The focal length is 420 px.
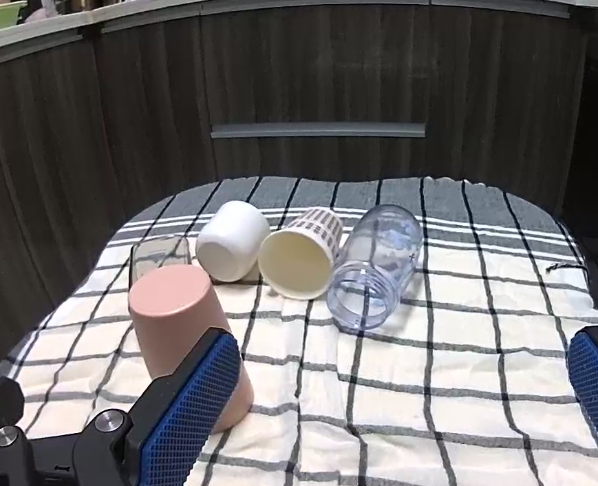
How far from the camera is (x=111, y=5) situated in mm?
993

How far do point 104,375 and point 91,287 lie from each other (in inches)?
5.93

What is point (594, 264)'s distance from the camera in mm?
827

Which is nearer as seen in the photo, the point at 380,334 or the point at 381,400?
the point at 381,400

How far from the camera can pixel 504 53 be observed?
0.873 metres

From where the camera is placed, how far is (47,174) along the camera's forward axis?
100.0 centimetres

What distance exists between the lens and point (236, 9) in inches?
37.94

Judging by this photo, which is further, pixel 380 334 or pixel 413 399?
pixel 380 334

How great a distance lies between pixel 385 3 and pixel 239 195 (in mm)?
624

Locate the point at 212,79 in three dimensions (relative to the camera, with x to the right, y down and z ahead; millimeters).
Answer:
(-252, -432, 1080)

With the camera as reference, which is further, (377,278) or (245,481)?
(377,278)

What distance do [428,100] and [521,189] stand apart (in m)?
0.370

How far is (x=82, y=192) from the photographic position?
3.795 feet

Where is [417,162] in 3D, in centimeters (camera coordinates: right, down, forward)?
(31.2, -21.6, 108.0)

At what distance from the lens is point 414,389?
303 mm

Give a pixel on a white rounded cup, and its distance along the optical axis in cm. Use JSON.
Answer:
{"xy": [232, 239], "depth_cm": 42.0}

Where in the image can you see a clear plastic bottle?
(377, 267)

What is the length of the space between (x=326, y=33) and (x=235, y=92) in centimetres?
29.2

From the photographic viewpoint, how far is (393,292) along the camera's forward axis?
344 millimetres

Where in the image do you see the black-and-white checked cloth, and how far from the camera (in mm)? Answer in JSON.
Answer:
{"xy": [398, 429], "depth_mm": 271}
